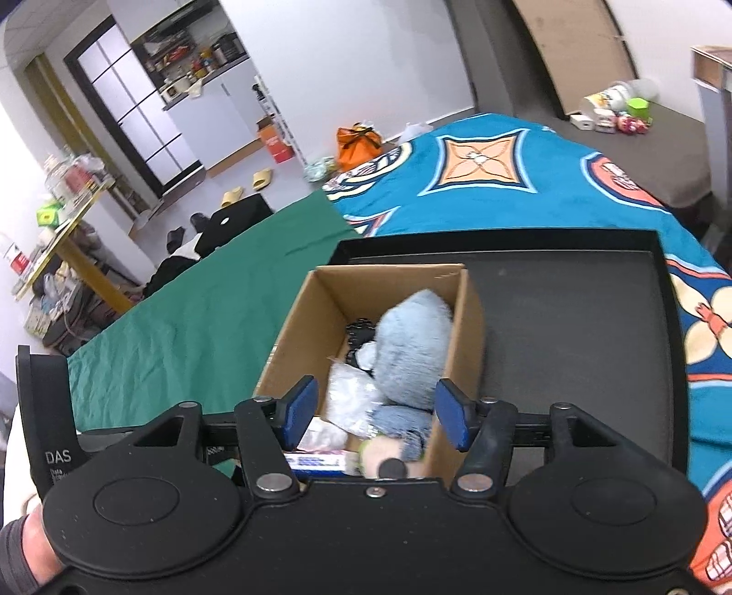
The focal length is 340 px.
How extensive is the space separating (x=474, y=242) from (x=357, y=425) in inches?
9.66

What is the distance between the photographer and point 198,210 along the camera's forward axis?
2.17 m

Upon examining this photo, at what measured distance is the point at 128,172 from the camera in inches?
97.32

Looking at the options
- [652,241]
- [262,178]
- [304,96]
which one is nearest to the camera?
[652,241]

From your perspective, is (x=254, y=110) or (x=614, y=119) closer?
(x=614, y=119)

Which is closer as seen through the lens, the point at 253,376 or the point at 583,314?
the point at 583,314

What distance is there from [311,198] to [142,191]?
305.9 cm

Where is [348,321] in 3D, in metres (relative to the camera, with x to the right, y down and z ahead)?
(-0.030, 0.021, 0.380)

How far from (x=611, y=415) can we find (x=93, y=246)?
6.289 ft

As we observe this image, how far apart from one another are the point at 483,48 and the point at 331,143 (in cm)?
87.2

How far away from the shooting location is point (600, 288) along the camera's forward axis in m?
0.30

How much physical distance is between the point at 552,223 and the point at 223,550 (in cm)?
45.4

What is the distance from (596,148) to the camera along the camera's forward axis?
0.50m

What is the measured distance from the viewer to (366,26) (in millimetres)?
1138

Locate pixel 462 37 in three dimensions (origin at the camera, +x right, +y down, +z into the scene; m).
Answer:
(0.408, -1.239, 1.209)

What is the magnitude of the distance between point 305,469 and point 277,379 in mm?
81

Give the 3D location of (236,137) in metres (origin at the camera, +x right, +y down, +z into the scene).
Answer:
(-1.104, -1.300, 2.319)

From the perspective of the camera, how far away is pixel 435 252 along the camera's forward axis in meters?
0.42

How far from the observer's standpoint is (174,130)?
244.9 centimetres

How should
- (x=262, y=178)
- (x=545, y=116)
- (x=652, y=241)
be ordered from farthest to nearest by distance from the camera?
(x=262, y=178), (x=545, y=116), (x=652, y=241)

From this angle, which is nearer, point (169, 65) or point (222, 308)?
point (222, 308)

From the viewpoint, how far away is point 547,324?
1.017ft

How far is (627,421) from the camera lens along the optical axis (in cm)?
22.4
